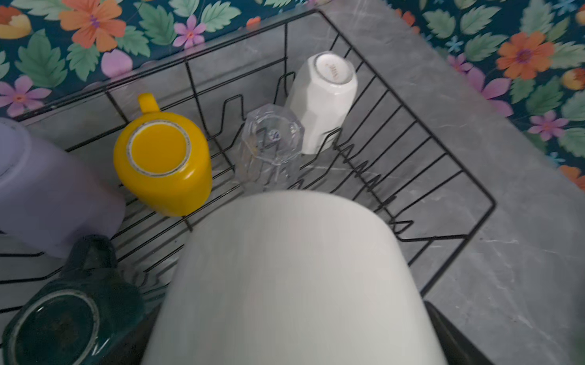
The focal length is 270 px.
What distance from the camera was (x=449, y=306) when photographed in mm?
363

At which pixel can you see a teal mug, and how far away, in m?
(66, 328), 0.173 m

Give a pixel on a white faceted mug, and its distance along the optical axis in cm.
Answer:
(324, 99), 29.0 cm

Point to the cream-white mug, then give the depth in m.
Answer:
(295, 296), 0.059 m

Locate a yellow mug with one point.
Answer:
[164,161]

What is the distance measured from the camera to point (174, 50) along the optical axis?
1.468 ft

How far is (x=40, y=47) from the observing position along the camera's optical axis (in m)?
0.327

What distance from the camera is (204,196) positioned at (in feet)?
1.018

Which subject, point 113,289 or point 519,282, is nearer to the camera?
point 113,289

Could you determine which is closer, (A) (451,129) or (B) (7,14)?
(B) (7,14)

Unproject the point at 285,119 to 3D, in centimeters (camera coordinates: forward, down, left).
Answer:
(28.6, -6.5, 0.9)

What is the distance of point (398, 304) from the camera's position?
0.067m

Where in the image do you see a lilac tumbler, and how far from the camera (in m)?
[16,180], 0.186 m

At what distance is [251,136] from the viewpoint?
0.272 metres

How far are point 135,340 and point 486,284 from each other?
45.6 cm

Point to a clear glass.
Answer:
[270,148]

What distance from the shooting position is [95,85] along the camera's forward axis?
0.403 meters

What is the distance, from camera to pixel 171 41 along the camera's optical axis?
0.430 meters

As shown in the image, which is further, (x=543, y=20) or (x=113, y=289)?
(x=543, y=20)

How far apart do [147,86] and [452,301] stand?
0.528 meters

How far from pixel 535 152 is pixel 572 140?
9.1 cm

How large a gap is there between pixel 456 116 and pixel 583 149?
0.263m

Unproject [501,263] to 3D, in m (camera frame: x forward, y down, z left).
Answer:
(0.400, 0.113, -0.317)
